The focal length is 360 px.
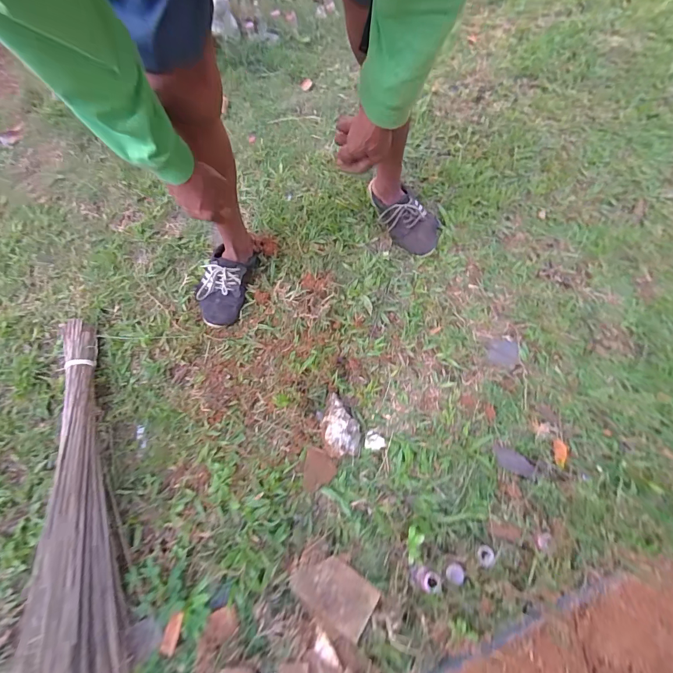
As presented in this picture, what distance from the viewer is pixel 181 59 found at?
16.78 inches

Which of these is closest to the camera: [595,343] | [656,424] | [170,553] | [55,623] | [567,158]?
[55,623]

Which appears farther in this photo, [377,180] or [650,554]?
[377,180]

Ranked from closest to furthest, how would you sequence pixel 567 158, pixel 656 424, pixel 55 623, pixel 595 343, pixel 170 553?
pixel 55 623 → pixel 170 553 → pixel 656 424 → pixel 595 343 → pixel 567 158

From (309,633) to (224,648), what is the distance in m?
0.13

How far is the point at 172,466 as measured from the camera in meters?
0.71

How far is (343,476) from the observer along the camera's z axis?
724mm

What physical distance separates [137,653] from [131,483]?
0.26 metres

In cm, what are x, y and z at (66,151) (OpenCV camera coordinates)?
(-78.5, -53.7, 103.3)

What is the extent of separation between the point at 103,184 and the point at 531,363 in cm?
117.7

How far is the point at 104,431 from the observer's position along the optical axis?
2.379 feet

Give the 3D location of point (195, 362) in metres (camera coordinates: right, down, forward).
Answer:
(-0.315, 0.059, 0.797)

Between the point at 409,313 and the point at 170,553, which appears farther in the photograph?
the point at 409,313

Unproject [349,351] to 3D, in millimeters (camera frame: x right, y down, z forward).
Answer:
(31, 36, 828)

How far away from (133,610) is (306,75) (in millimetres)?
1466

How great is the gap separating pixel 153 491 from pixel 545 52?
62.75 inches

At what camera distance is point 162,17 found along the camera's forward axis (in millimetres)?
390

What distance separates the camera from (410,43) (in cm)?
36.6

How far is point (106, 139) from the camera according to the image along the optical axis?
410 millimetres

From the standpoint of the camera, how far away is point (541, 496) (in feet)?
2.22

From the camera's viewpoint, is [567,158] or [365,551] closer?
[365,551]

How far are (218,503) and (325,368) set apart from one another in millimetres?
333

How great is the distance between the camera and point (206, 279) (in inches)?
32.60
